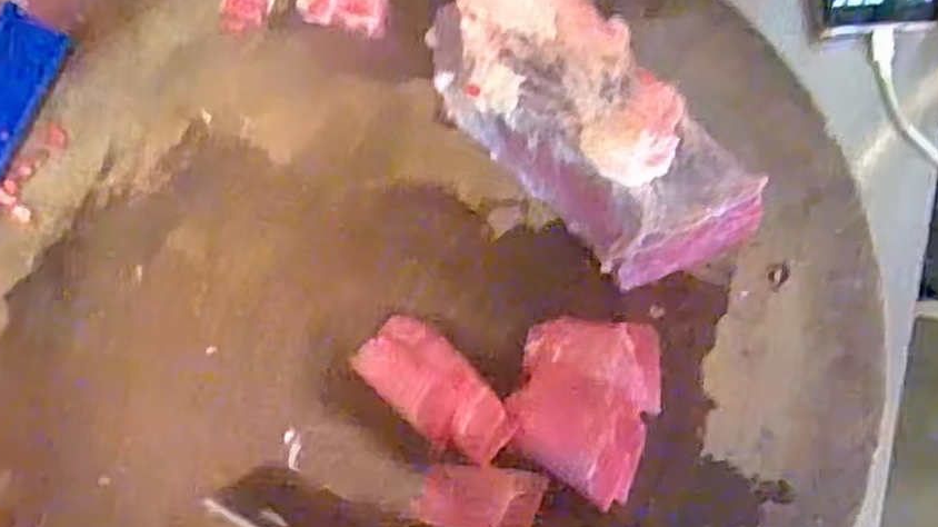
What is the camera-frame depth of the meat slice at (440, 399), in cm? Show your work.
Opposite edges: (377, 331), (503, 450)
Physical size across the line of sight: about 7.8 cm
Size in pixels = sqrt((503 - 377)^2 + (450 - 331)^2) = 173 px
Focal length: about 830 px
Depth = focal length * physical size / size in pixels = 830 * 7.8 / 173 = 37.4 cm
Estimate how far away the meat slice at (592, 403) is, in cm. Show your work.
Opposite edges: (604, 321), (605, 511)
Physical size across the line of sight: about 8.7 cm
Size in pixels = sqrt((605 - 604)^2 + (511 - 321)^2) = 190 px
Depth = focal length * physical size / size in pixels = 830 * 8.7 / 190 = 38.0 cm
